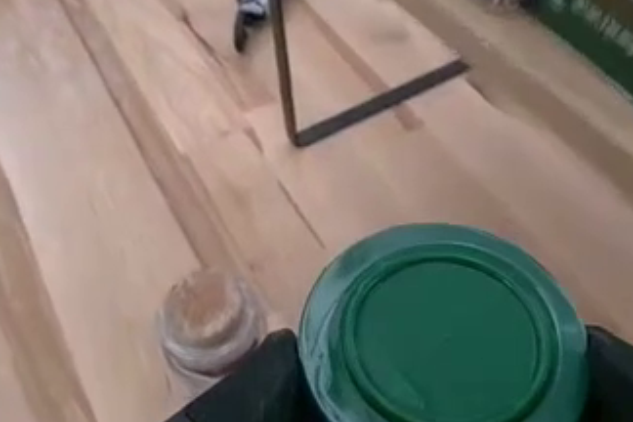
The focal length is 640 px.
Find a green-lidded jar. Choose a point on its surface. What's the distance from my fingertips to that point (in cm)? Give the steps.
Where the fingertips would meet: pixel (447, 360), depth ≈ 10.9 cm
Green-lidded jar: pixel (442, 327), depth ≈ 9.6 cm
Forward = object depth - fingertip depth = 9.6 - 10.9 = -1.3 cm
Right of the fingertips ≈ -0.2 cm
Down from the fingertips ≈ -0.7 cm
Straight-line distance = √(forward² + right² + down²) = √((-1.3)² + (-0.2)² + (-0.7)²) = 1.5 cm
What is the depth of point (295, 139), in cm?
36.1
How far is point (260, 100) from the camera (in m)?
0.39
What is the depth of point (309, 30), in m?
0.43
